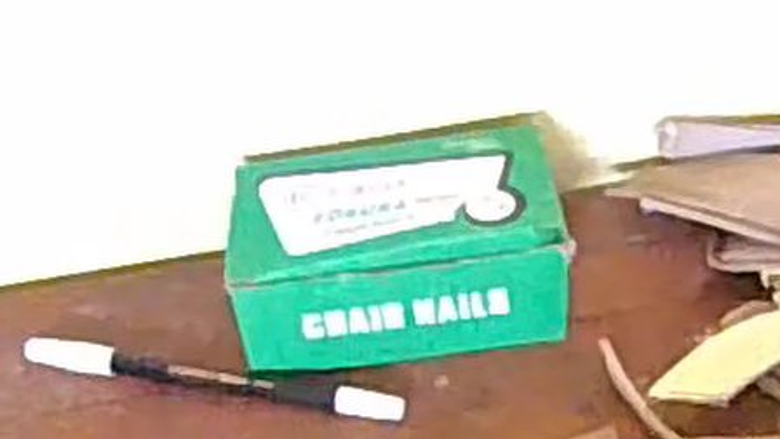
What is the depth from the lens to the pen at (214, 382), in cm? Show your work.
Edge pixels: (22, 349), (407, 409)
True span parallel to the image plane ≈ 14.3 cm
Span in pixels = √((407 − 22)² + (409 − 349)²) = 390 px
Focal length ≈ 1310 px
Depth = focal length × true span ÷ span in pixels = 1310 × 14.3 ÷ 390 = 48.0 cm
